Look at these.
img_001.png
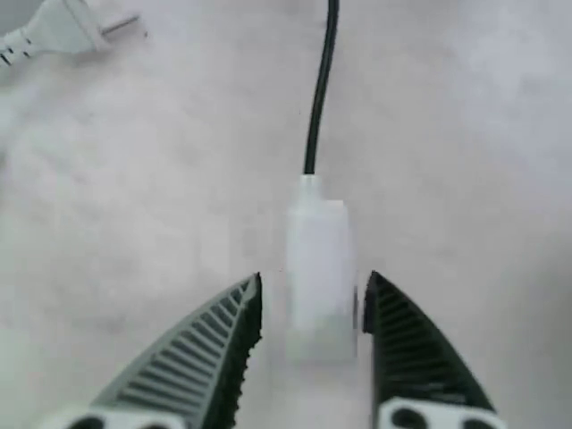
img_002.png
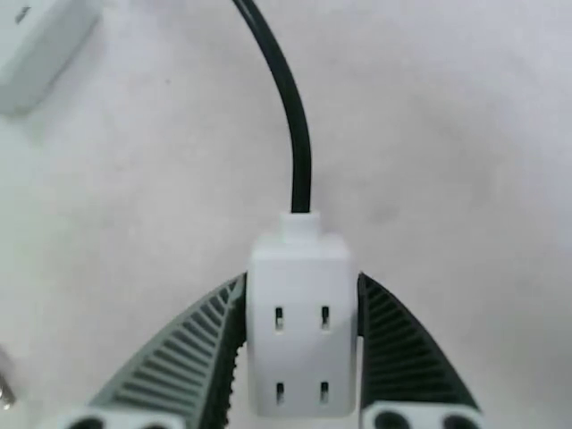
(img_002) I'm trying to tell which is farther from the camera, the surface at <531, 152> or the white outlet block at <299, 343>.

surface at <531, 152>

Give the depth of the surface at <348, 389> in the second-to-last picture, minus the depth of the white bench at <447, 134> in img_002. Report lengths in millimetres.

21

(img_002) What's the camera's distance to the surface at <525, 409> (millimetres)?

143

